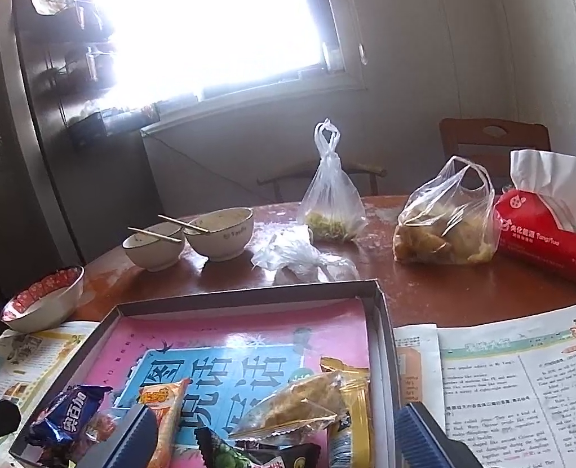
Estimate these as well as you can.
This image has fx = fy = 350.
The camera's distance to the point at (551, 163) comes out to 34.5 centimetres.
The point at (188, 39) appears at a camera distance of 126.2 centimetres.
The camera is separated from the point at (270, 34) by 123.6 centimetres.
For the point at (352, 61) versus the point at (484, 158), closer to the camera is the point at (484, 158).
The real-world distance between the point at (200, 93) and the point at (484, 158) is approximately 110.7 centimetres.
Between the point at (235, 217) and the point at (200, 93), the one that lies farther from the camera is the point at (200, 93).
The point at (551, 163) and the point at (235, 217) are 49.5 centimetres apart.
